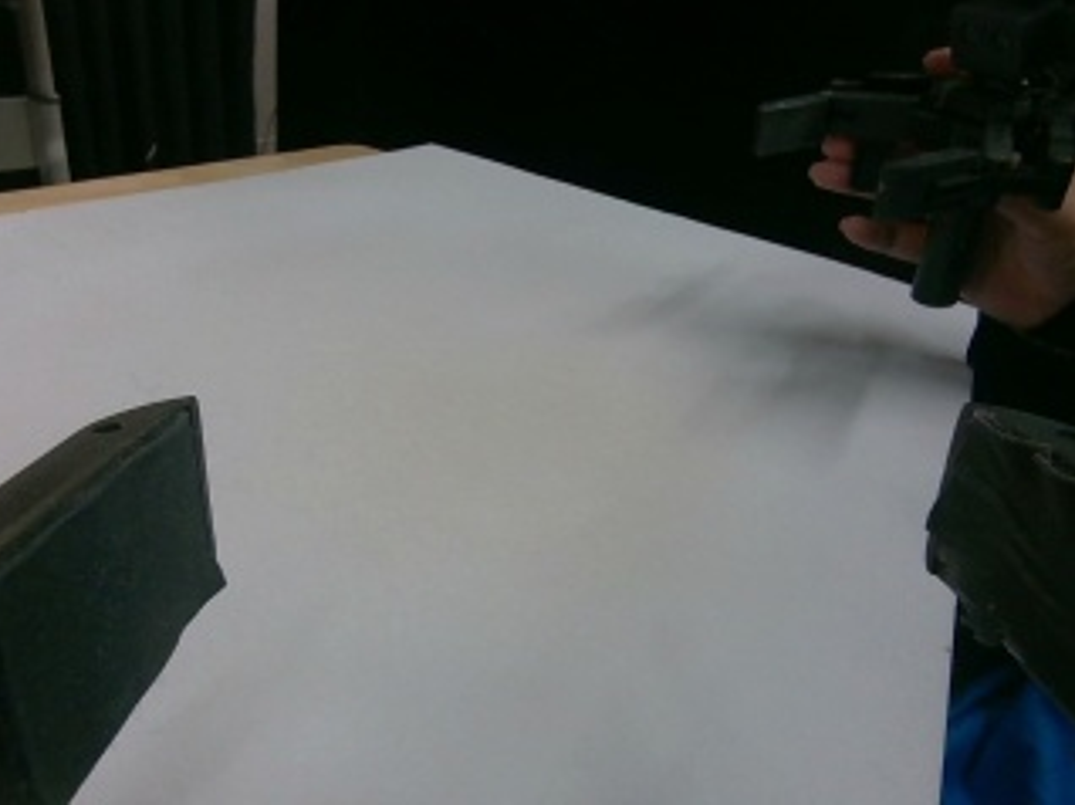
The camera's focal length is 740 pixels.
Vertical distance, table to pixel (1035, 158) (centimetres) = 12.6
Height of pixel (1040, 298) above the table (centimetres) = 6.0
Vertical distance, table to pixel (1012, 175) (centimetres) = 12.1
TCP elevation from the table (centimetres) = 10.0
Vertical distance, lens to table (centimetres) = 16.2
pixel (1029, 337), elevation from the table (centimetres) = 3.8
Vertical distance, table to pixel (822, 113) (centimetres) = 12.2
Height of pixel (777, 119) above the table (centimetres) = 11.6
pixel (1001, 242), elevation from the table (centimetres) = 8.2
